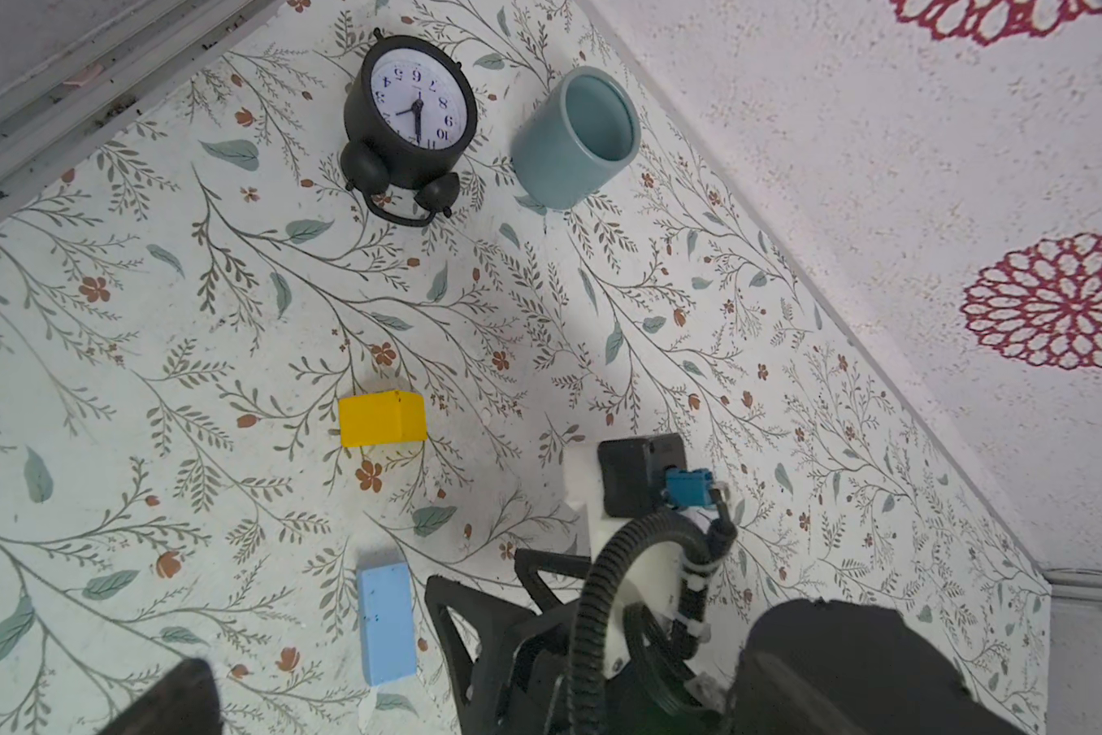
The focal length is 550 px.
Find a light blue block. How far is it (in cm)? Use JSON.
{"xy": [380, 583], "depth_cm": 32.4}
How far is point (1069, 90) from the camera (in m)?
0.437
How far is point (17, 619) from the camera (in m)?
0.258
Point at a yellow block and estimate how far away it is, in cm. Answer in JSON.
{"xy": [380, 417], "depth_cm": 33.8}
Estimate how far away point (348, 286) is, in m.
0.367
